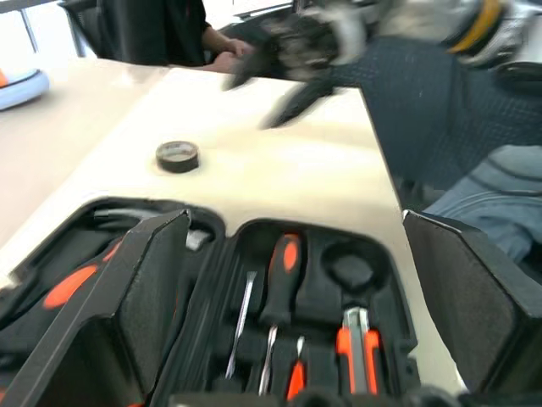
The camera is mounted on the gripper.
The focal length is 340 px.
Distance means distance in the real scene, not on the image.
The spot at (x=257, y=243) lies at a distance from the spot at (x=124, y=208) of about 12.7 cm.
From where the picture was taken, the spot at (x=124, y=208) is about 30.9 cm away.
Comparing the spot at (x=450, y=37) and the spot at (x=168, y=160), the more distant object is the spot at (x=168, y=160).
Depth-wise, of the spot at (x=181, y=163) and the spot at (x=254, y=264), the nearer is the spot at (x=254, y=264).
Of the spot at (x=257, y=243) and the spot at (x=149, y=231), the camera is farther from the spot at (x=257, y=243).
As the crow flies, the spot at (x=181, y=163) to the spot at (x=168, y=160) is 1.5 cm.
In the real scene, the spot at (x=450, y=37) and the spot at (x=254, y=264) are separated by 28.2 cm, point to point.
